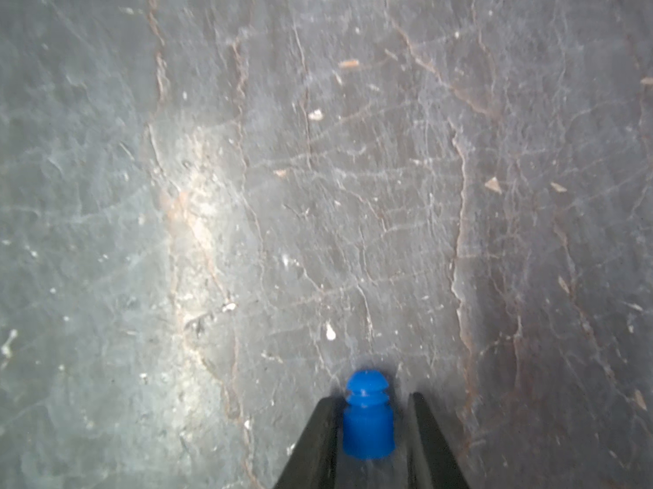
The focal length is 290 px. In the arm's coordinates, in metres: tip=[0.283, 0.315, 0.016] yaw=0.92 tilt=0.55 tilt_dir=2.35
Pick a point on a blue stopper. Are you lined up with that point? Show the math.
Blue stopper: pixel (369, 416)
Spot straight below the gripper: (368, 421)
Gap right in the picture ≈ 0.000 m
Gap up in the picture ≈ 0.004 m
Picture right, in the arm's axes = (cos(yaw), sin(yaw)) = (cos(0.92), sin(0.92)) = (0.606, 0.796)
Picture up, in the arm's axes = (-sin(yaw), cos(yaw)) = (-0.796, 0.606)
Move = gap right × picture right + gap up × picture up = 0.000 × (0.606, 0.796) + 0.004 × (-0.796, 0.606) = (-0.003, 0.002) m
Target = tip + move = (0.283, 0.315) + (-0.003, 0.002) = (0.280, 0.317) m
Length of the move = √((-0.003)² + 0.002²) = 0.004 m
Lined up (within 0.02 m)? 0.004 < 0.02, so yes
